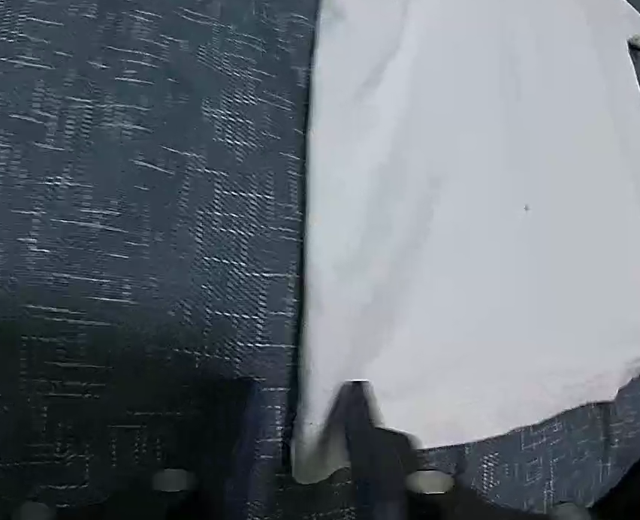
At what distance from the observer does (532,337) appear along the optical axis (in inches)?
7.76

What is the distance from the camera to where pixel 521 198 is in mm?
218

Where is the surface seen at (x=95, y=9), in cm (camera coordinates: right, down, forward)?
(-7.2, -8.2, 12.2)

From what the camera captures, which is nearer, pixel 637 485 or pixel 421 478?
pixel 421 478

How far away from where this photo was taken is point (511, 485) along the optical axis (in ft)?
0.57

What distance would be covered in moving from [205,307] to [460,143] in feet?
0.46

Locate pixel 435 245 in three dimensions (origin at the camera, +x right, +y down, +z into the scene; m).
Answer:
(0.045, -0.006, 0.177)

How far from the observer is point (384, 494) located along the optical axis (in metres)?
0.08

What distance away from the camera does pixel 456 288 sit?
17.8cm

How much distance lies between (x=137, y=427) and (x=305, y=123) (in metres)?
0.11

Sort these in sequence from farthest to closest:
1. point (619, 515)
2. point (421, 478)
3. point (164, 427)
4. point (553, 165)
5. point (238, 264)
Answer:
point (619, 515)
point (553, 165)
point (238, 264)
point (164, 427)
point (421, 478)

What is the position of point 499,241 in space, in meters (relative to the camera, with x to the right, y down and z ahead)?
(0.082, -0.008, 0.200)

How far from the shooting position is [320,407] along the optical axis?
134mm

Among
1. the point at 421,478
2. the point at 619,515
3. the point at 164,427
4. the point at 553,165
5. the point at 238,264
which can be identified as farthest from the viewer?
the point at 619,515

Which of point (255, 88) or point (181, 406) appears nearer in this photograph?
point (181, 406)

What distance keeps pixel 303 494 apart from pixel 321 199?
0.312 feet

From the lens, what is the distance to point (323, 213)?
6.07 inches

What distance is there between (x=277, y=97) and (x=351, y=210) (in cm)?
4.8

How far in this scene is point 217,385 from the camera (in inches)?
4.78

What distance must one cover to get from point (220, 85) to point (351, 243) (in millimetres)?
69

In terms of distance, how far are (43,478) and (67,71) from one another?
0.11 meters

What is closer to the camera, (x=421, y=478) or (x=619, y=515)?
(x=421, y=478)

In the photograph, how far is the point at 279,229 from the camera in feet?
0.47
